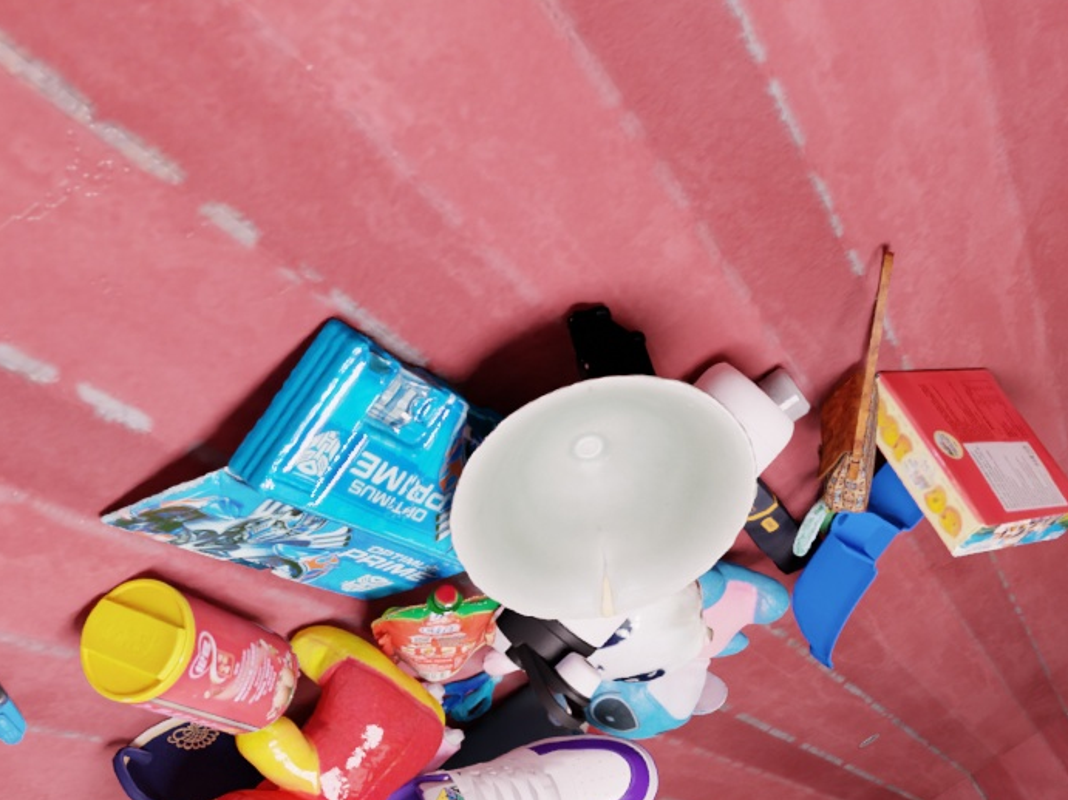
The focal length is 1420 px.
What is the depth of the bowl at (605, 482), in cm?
79.1
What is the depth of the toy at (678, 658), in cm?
114.1
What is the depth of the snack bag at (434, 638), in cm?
91.4
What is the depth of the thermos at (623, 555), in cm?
88.1
